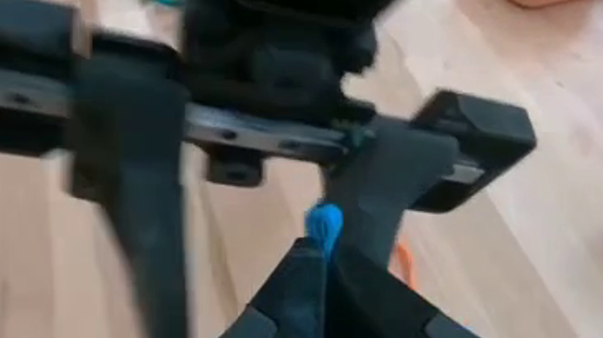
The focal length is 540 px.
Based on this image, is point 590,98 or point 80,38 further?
point 590,98

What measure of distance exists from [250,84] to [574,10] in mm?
504

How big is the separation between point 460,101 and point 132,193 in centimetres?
10.6

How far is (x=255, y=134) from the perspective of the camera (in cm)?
16.8

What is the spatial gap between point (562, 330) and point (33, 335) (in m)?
0.290

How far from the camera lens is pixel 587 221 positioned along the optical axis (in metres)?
0.373

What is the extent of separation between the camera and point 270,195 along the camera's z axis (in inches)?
13.31

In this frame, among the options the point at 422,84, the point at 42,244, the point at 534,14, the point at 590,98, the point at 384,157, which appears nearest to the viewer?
the point at 384,157

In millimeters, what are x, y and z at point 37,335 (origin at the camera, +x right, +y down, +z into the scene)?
(-131, 83, 259)

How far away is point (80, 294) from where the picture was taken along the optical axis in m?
0.276

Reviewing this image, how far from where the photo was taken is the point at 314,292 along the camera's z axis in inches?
3.11

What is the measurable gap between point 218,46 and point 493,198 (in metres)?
0.269

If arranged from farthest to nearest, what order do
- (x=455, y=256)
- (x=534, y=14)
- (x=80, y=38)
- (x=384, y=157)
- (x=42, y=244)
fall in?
(x=534, y=14), (x=455, y=256), (x=42, y=244), (x=384, y=157), (x=80, y=38)

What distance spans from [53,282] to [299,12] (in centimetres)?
20.6

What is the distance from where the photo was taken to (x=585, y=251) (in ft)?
1.167

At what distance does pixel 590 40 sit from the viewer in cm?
52.0

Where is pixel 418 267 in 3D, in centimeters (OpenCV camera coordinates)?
(7.0, 5.9, 32.5)

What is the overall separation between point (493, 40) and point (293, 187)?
0.868 feet

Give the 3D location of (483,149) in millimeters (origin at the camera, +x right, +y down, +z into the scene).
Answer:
(61, -7, 182)

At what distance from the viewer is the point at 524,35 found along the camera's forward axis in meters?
0.506

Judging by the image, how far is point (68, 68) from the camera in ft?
0.452

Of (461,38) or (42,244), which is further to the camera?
(461,38)

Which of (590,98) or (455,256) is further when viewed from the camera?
(590,98)
